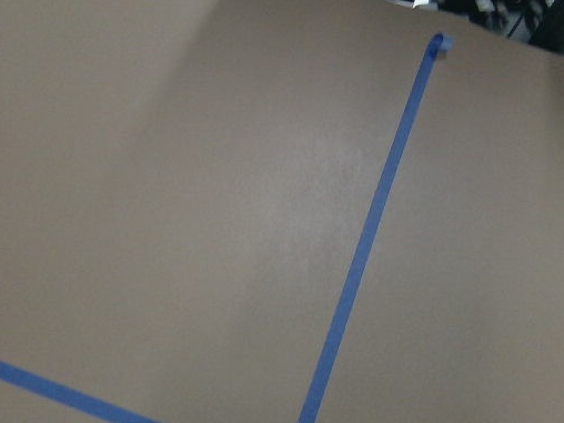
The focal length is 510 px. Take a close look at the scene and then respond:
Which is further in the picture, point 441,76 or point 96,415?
point 441,76

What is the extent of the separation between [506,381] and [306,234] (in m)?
0.164

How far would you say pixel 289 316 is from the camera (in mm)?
341

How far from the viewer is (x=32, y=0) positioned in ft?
1.449

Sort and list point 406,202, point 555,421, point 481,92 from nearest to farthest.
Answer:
1. point 555,421
2. point 406,202
3. point 481,92

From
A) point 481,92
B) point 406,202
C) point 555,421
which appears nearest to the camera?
point 555,421

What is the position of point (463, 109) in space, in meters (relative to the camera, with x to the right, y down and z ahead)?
(0.145, -0.081, 0.405)

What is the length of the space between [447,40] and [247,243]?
0.245m

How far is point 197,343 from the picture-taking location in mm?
334

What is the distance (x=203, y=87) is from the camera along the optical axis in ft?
1.347

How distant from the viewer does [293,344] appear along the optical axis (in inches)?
13.14

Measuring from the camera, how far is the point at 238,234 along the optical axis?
14.31 inches

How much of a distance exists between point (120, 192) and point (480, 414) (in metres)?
0.286

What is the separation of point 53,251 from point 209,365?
5.26 inches

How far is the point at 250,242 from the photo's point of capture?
14.21 inches

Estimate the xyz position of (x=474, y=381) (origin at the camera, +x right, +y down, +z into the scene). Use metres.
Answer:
(0.125, 0.111, 0.325)

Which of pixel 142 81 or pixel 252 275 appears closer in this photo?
pixel 252 275

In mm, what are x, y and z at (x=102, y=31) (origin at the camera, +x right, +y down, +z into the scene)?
(-146, -147, 430)

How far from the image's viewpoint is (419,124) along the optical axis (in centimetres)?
40.0

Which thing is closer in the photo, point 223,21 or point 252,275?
point 252,275

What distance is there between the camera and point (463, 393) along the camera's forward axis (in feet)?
1.057

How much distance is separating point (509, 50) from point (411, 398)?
0.976 ft

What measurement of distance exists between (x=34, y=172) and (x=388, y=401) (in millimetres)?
293
